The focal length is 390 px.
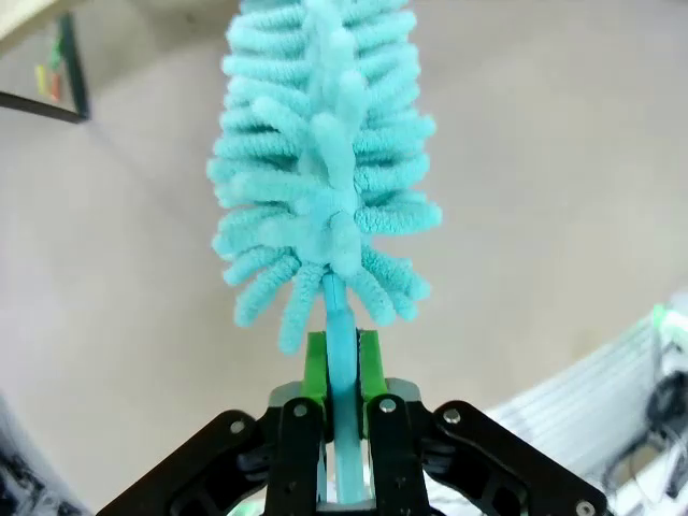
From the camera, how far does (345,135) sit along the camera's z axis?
0.313 ft

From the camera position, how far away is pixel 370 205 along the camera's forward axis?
4.49 inches

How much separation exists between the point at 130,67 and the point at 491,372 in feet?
1.384

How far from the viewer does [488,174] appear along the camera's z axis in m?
0.311

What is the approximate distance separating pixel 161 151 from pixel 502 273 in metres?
0.305

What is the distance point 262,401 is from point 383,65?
0.294 metres

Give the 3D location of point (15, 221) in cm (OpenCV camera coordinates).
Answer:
(-28.1, -3.6, 24.6)

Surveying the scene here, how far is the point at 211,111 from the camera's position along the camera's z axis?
10.31 inches

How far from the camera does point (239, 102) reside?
10.0 centimetres

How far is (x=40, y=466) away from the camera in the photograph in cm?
29.4

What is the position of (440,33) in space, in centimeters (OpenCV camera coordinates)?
(7.8, -18.8, 27.5)

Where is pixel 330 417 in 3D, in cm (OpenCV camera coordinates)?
(-0.5, 4.9, 11.9)

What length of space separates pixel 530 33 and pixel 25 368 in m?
0.568

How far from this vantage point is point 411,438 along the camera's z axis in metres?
0.091

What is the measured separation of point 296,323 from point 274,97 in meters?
0.066

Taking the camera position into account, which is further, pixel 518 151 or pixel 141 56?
pixel 518 151

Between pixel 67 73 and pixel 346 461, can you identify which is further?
pixel 67 73

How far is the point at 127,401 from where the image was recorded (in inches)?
11.74

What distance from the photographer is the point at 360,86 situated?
0.093m

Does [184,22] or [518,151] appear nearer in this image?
[184,22]

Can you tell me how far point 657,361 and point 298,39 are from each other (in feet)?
2.863

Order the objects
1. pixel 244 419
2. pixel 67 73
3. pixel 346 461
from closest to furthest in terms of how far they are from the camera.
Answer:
pixel 244 419 → pixel 346 461 → pixel 67 73

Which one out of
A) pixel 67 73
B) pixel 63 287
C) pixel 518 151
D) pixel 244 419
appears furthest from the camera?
pixel 518 151
